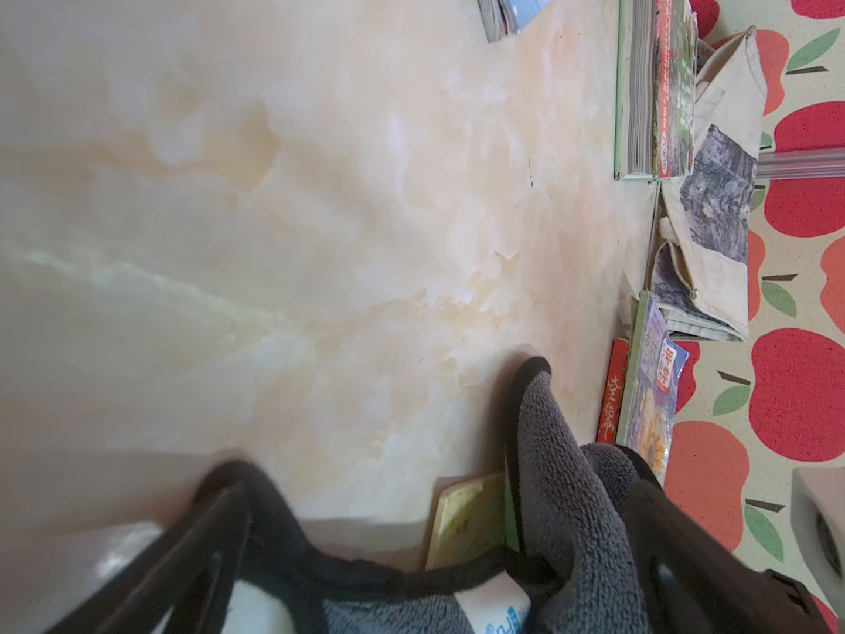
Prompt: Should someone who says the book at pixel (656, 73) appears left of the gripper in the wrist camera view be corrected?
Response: yes

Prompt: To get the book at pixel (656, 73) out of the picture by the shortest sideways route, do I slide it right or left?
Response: right

